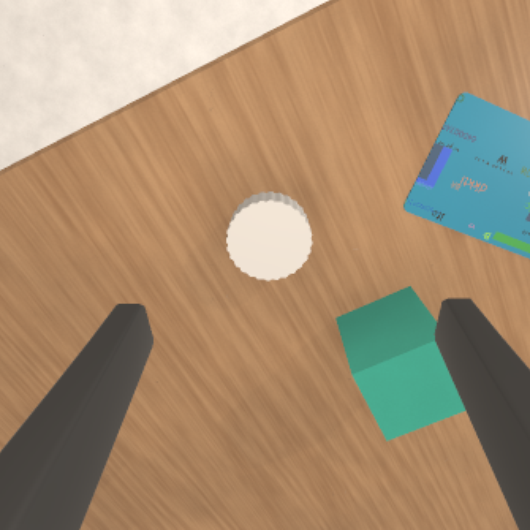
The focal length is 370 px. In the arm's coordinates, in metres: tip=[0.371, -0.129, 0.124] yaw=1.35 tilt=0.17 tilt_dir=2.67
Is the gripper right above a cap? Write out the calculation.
Cap: at (269, 236)
Where the gripper would land: (285, 234)
Offset right in the picture ≈ -0.007 m
Offset up in the picture ≈ -0.001 m
Picture right, in the arm's axes = (cos(yaw), sin(yaw)) = (cos(1.35), sin(1.35)) = (0.219, 0.976)
Picture up, in the arm's axes = (-sin(yaw), cos(yaw)) = (-0.976, 0.219)
Move = offset right × picture right + offset up × picture up = -0.007 × (0.219, 0.976) + (-0.001) × (-0.976, 0.219) = (-0.001, -0.007) m
Target = tip + move = (0.371, -0.129) + (-0.001, -0.007) = (0.370, -0.136) m
Distance to move = √((-0.001)² + (-0.007)²) = 0.007 m
Lined up (within 0.02 m)? 0.007 < 0.02, so yes
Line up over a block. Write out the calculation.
Block: at (399, 363)
Where the gripper would land: (285, 234)
Offset right in the picture ≈ 0.042 m
Offset up in the picture ≈ -0.046 m
Picture right, in the arm's axes = (cos(yaw), sin(yaw)) = (cos(1.35), sin(1.35)) = (0.219, 0.976)
Picture up, in the arm's axes = (-sin(yaw), cos(yaw)) = (-0.976, 0.219)
Move = offset right × picture right + offset up × picture up = 0.042 × (0.219, 0.976) + (-0.046) × (-0.976, 0.219) = (0.054, 0.031) m
Target = tip + move = (0.371, -0.129) + (0.054, 0.031) = (0.425, -0.098) m
Distance to move = √(0.054² + 0.031²) = 0.062 m
Already lined up (within 0.02 m)? 0.062 ≥ 0.02, so no
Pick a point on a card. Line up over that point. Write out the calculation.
Card: at (511, 182)
Where the gripper would land: (285, 234)
Offset right in the picture ≈ 0.101 m
Offset up in the picture ≈ 0.016 m
Picture right, in the arm's axes = (cos(yaw), sin(yaw)) = (cos(1.35), sin(1.35)) = (0.219, 0.976)
Picture up, in the arm's axes = (-sin(yaw), cos(yaw)) = (-0.976, 0.219)
Move = offset right × picture right + offset up × picture up = 0.101 × (0.219, 0.976) + 0.016 × (-0.976, 0.219) = (0.007, 0.102) m
Target = tip + move = (0.371, -0.129) + (0.007, 0.102) = (0.378, -0.027) m
Distance to move = √(0.007² + 0.102²) = 0.102 m
Already lined up (within 0.02 m)? 0.102 ≥ 0.02, so no
